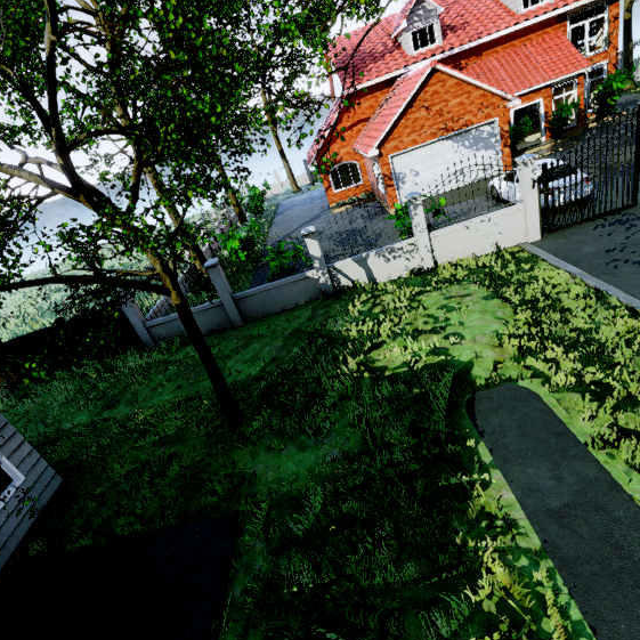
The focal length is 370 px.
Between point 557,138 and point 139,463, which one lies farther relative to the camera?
point 557,138

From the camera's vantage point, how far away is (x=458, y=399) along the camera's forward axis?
6.92 m

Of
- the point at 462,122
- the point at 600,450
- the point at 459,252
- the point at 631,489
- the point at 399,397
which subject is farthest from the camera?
the point at 462,122

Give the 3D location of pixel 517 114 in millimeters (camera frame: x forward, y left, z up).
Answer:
(26876, -14554, 15201)

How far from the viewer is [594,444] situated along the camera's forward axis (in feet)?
17.7

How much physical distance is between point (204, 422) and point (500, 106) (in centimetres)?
1808

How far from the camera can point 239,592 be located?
196 inches

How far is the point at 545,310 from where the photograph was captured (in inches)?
323

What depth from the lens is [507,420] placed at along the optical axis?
6.19 m

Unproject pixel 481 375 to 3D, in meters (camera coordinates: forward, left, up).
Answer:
(7.17, -3.12, -1.07)

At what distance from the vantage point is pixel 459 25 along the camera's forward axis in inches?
813

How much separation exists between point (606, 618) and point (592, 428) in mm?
2451

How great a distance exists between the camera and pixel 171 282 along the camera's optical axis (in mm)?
6365

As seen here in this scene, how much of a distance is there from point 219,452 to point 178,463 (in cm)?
85

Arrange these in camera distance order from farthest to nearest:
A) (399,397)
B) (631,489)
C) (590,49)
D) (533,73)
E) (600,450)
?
(590,49), (533,73), (399,397), (600,450), (631,489)

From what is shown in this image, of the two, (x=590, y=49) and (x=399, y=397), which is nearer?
(x=399, y=397)

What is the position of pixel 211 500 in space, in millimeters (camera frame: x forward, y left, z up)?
(6375, 1883, -3112)

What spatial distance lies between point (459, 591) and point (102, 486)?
6.96 meters

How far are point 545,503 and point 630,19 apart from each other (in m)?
36.2

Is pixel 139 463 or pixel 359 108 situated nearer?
pixel 139 463

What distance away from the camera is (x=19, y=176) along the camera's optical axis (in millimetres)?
5327

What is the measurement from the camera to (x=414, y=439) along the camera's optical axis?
612 cm

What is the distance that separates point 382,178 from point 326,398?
14.1 m
